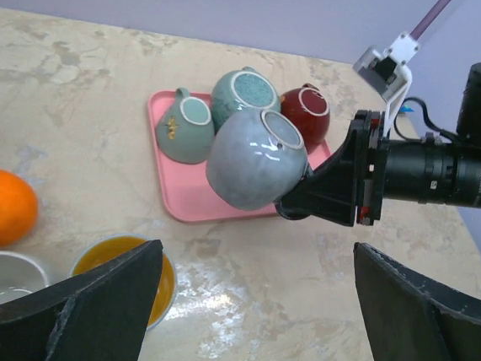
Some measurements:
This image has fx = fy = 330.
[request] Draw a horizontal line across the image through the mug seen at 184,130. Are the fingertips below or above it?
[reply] below
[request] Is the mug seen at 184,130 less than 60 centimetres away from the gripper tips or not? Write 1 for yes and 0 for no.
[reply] 1
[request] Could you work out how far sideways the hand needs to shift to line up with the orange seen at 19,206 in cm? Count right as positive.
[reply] -23.2
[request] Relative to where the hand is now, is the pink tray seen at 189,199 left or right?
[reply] left
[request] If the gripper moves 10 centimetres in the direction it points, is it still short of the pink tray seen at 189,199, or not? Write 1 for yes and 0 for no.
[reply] 1
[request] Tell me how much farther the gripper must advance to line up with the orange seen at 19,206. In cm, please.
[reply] 11.8
